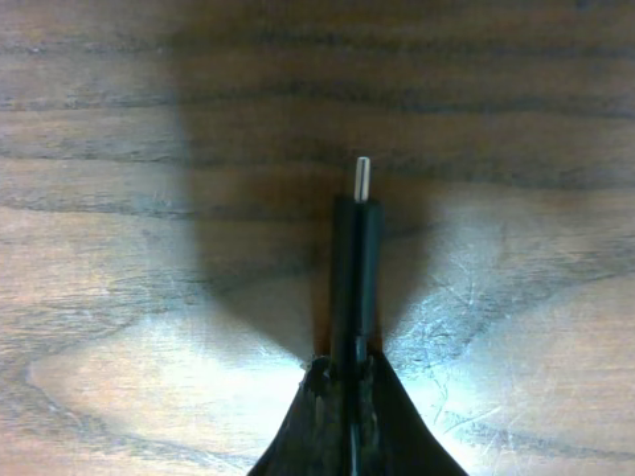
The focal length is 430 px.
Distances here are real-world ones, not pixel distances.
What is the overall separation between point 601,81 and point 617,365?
0.062 metres

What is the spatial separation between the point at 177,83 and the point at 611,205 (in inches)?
3.09

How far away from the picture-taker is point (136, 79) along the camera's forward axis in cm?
7.1

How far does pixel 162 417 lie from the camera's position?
0.351 ft

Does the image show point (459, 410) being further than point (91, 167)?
Yes

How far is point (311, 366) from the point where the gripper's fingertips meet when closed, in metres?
0.008

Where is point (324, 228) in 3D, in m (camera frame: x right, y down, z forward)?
(0.002, -0.002, 0.081)

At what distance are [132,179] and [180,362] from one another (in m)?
0.044

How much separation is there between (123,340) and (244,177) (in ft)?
0.159

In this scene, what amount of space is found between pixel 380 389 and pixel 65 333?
70 millimetres

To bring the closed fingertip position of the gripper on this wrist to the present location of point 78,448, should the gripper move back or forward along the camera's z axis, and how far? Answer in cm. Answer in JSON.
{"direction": "forward", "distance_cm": 1.9}

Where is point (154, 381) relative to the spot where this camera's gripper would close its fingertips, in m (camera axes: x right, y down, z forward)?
(-0.043, -0.001, 0.007)

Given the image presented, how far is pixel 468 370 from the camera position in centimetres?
9.4

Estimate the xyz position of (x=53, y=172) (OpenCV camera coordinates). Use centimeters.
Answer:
(-4.8, -1.2, 7.9)

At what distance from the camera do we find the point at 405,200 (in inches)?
3.05

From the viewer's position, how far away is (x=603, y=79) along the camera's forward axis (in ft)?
0.216

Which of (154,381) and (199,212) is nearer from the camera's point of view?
(199,212)

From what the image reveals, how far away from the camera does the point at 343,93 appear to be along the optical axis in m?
0.070

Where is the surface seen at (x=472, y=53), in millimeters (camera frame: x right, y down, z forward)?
(24, -29, 66)

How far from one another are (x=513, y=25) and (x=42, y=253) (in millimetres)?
95

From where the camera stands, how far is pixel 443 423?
4.00 inches

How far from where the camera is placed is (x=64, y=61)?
0.070m

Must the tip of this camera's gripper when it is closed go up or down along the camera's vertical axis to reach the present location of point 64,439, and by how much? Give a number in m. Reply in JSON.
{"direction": "down", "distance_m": 0.018}

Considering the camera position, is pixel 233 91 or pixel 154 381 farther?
pixel 154 381

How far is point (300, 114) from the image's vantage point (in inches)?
2.84
